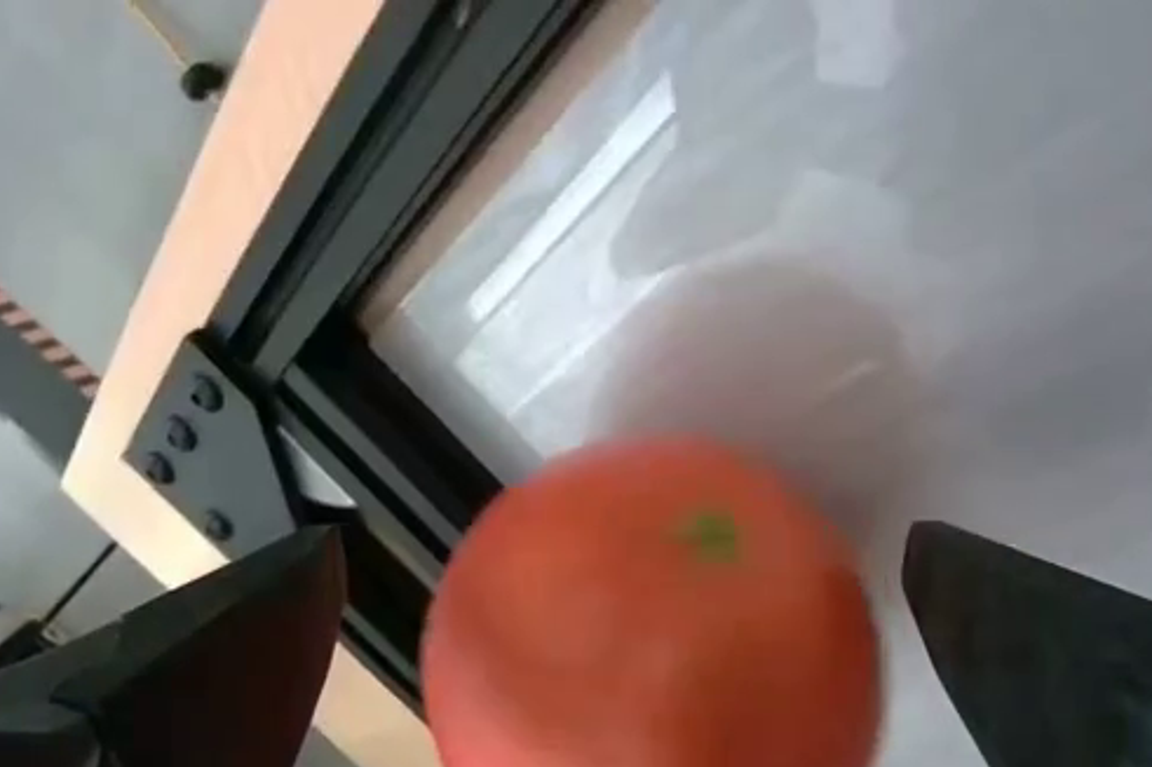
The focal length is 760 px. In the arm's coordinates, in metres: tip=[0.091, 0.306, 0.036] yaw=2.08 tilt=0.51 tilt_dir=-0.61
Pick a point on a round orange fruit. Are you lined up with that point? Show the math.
Round orange fruit: pixel (653, 634)
Going straight down, the gripper lands at: (624, 562)
Error right in the picture ≈ 0.009 m
Error up in the picture ≈ 0.000 m
Picture right, in the arm's axes = (cos(yaw), sin(yaw)) = (cos(2.08), sin(2.08)) = (-0.487, 0.873)
Picture up, in the arm's axes = (-sin(yaw), cos(yaw)) = (-0.873, -0.487)
Move = error right × picture right + error up × picture up = 0.009 × (-0.487, 0.873) + 0.000 × (-0.873, -0.487) = (-0.004, 0.008) m
Goal = tip + move = (0.091, 0.306) + (-0.004, 0.008) = (0.087, 0.314) m
Distance to move = √((-0.004)² + 0.008²) = 0.009 m
Lined up (within 0.02 m)? 0.009 < 0.02, so yes
